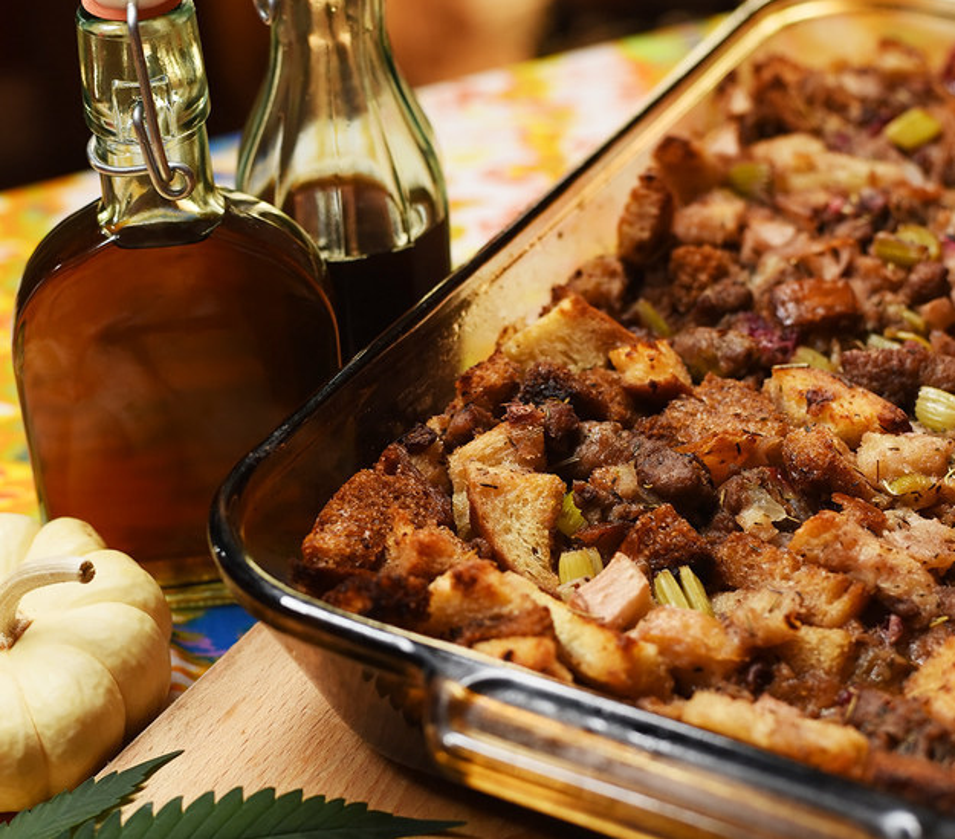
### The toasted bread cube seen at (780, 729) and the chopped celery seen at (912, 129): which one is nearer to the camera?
The toasted bread cube

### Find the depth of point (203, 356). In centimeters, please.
50.7 centimeters

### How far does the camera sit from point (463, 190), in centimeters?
72.7 centimeters

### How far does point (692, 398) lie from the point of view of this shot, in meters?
0.510 meters

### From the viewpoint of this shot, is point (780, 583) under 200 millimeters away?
Nope

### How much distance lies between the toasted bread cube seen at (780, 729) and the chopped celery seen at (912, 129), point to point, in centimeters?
30.9 centimeters

